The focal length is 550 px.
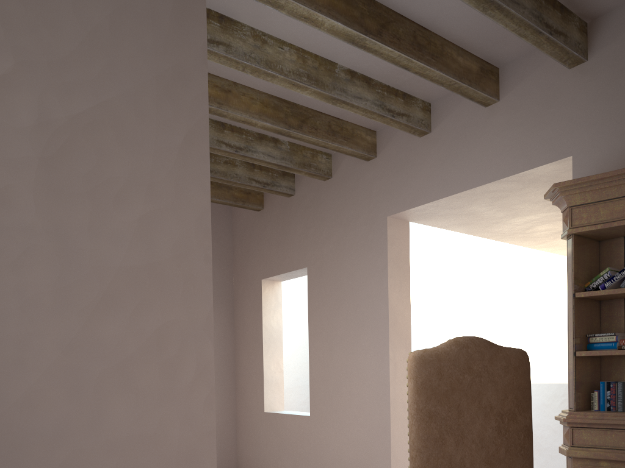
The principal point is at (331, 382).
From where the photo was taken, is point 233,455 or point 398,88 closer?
point 398,88

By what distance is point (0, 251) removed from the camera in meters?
0.65

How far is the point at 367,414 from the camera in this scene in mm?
4307

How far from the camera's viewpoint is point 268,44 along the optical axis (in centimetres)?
293

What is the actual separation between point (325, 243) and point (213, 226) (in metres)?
1.69

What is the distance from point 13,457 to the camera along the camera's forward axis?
657 mm

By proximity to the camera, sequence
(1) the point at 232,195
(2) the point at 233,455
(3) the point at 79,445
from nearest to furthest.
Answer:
(3) the point at 79,445, (1) the point at 232,195, (2) the point at 233,455

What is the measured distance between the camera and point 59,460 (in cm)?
69

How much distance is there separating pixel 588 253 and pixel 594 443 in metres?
0.94

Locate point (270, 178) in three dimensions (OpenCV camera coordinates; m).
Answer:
(-0.53, -1.77, 4.83)

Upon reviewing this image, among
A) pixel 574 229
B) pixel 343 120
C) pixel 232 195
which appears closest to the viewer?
pixel 574 229

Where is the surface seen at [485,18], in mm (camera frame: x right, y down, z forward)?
(792, -1866, 2839)

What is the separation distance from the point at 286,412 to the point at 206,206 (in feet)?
15.2

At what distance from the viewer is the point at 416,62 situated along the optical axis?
2.88 m

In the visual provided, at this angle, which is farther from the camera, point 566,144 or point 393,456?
point 393,456

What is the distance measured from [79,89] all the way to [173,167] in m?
0.14

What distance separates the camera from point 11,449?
66 cm

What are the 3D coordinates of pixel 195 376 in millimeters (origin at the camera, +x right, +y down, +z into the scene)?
(-196, -7, 800)

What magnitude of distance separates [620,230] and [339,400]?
2.51 meters

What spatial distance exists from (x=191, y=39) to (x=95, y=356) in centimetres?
48

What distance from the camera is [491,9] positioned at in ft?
8.09

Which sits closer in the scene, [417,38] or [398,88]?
[417,38]

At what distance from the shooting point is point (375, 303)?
13.8 feet
